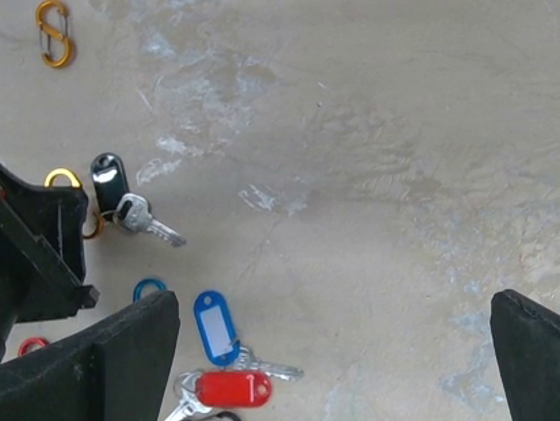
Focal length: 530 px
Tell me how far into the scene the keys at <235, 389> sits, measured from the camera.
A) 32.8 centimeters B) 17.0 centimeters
A) 32.8 centimeters
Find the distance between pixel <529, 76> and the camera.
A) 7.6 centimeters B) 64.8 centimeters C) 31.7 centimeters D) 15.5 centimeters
C) 31.7 centimeters
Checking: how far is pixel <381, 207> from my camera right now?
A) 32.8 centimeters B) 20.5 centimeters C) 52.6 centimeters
A) 32.8 centimeters
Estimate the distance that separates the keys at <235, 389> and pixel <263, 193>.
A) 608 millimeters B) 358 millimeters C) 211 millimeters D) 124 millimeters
D) 124 millimeters
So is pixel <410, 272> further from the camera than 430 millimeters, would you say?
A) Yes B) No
B) No
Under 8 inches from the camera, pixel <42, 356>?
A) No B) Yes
B) Yes
